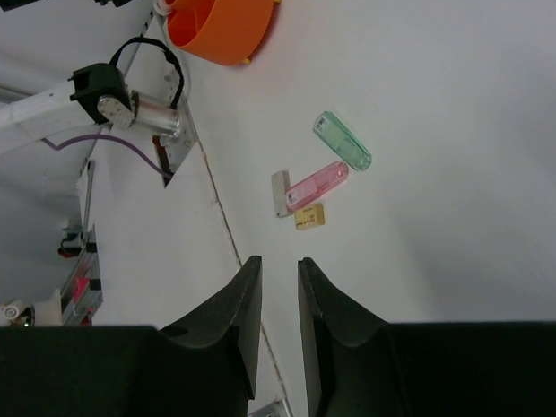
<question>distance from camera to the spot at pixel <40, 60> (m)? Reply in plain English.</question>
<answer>The distance from the camera to the spot at pixel <40, 60> is 0.852 meters.</answer>
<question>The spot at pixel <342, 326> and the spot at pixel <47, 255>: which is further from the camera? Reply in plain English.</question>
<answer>When the spot at pixel <342, 326> and the spot at pixel <47, 255> are compared by camera distance, the farther is the spot at pixel <47, 255>.</answer>
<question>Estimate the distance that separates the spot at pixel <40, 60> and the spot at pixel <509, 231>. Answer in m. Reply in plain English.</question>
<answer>The spot at pixel <40, 60> and the spot at pixel <509, 231> are 1.020 meters apart.</answer>
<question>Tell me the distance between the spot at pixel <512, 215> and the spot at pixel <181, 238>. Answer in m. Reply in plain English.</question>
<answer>The distance separating the spot at pixel <512, 215> and the spot at pixel <181, 238> is roughly 0.491 meters.</answer>
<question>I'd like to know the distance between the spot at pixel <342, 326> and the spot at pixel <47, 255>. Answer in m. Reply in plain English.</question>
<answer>The actual distance between the spot at pixel <342, 326> and the spot at pixel <47, 255> is close to 1.673 meters.</answer>
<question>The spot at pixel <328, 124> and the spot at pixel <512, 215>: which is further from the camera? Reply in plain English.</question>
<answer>Comparing the spot at pixel <328, 124> with the spot at pixel <512, 215>, the object at greater depth is the spot at pixel <328, 124>.</answer>
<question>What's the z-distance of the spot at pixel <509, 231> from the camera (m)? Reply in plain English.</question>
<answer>Measured from the camera, the spot at pixel <509, 231> is 0.253 meters away.</answer>
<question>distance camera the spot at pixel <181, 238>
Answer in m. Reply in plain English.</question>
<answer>The camera is separated from the spot at pixel <181, 238> by 0.608 meters.</answer>
